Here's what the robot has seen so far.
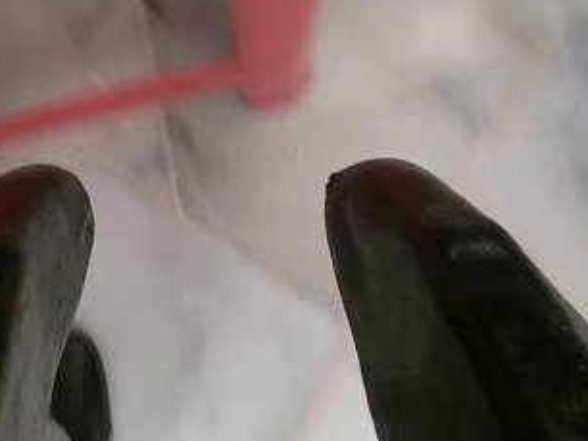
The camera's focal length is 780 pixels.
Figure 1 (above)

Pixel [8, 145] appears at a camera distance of 0.628 m.
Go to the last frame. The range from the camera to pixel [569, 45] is 0.704 m.
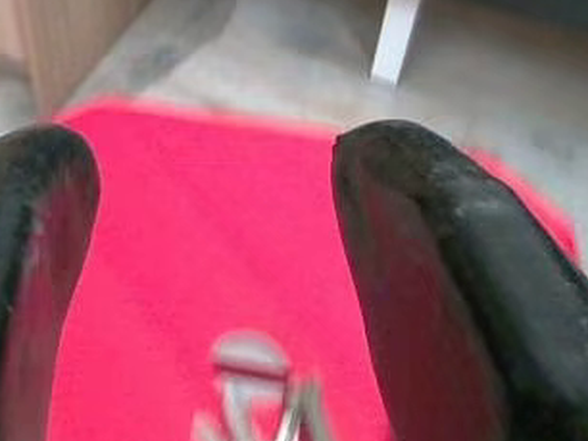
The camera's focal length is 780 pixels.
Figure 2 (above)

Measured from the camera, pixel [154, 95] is 1.017 m away.
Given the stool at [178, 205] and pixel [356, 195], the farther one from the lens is the stool at [178, 205].
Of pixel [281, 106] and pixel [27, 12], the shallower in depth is pixel [27, 12].
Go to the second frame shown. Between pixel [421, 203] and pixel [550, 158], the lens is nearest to pixel [421, 203].
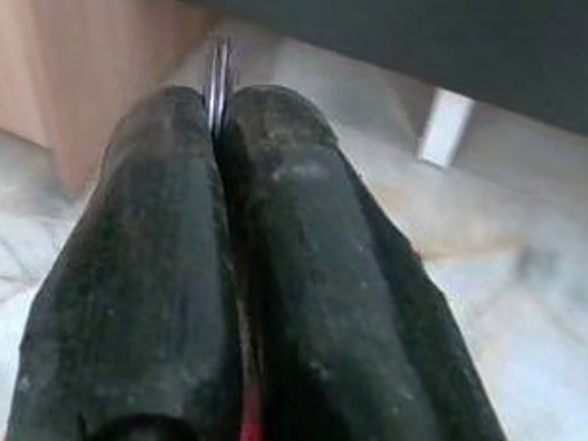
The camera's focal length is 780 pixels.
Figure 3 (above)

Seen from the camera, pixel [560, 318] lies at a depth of 0.924 m.
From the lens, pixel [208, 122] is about 0.086 m away.
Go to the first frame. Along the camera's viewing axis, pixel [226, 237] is 0.659 m out.
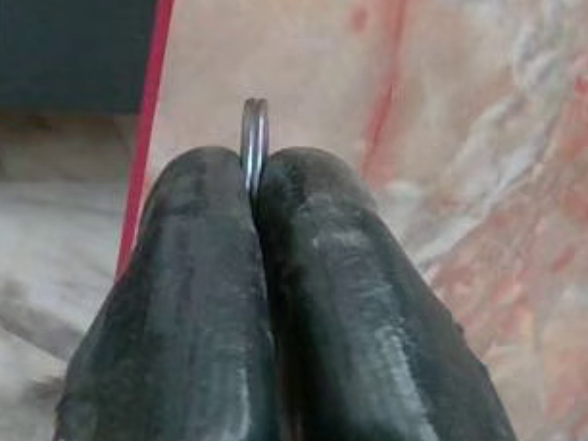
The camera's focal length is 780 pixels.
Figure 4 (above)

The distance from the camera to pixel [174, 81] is 0.359 m.
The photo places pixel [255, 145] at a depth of 0.100 m.
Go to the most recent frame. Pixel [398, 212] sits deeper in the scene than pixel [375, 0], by 0.110 m.
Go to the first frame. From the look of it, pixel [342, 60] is 0.673 m from the camera.
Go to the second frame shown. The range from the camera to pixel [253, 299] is 0.308 m.
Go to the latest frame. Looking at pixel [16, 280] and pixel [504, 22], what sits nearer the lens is pixel [504, 22].
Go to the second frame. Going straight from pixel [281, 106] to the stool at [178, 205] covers 0.710 m.
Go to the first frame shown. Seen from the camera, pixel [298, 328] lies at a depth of 0.668 m.
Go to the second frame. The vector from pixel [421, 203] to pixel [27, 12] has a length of 0.834 m.
